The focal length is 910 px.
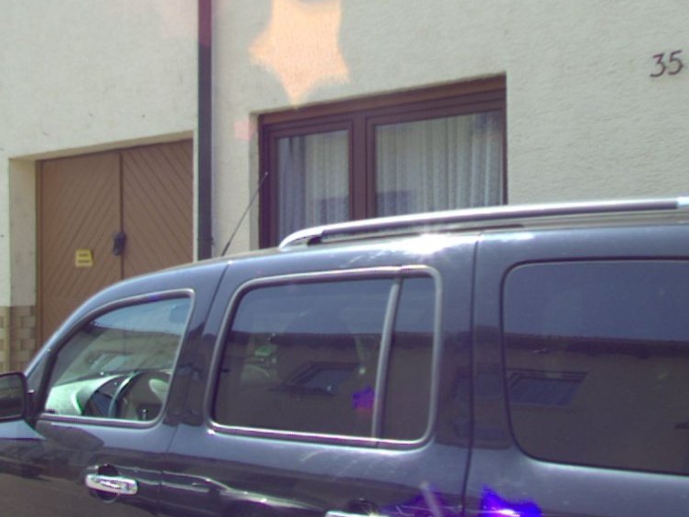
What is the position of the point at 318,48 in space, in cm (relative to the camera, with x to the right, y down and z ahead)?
(-17, -131, 582)

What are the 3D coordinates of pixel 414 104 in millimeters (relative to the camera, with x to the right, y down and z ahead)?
(418, -907, 5554)

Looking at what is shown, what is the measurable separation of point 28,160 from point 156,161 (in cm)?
176

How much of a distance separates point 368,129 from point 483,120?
737 millimetres

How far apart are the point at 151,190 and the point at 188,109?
100cm

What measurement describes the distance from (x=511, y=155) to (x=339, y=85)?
125 centimetres

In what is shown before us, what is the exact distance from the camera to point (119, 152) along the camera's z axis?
7500 mm

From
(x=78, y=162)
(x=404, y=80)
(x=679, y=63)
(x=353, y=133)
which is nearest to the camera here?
(x=679, y=63)

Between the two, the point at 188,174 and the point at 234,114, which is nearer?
the point at 234,114

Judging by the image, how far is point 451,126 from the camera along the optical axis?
5799 millimetres

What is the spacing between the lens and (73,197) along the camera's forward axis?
795cm

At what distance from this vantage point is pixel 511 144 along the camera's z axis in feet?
16.9

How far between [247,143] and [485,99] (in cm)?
176

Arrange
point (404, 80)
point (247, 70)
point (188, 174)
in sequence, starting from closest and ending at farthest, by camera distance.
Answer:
1. point (404, 80)
2. point (247, 70)
3. point (188, 174)

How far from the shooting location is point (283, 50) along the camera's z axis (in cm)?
603

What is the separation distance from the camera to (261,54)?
20.1 ft

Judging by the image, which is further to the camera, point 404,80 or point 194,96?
point 194,96

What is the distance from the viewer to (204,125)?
635 centimetres

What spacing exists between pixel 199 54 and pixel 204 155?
69 cm

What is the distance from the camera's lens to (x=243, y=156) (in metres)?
6.25

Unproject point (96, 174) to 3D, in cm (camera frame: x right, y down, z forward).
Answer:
(-213, -70, 771)

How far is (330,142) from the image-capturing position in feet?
21.0
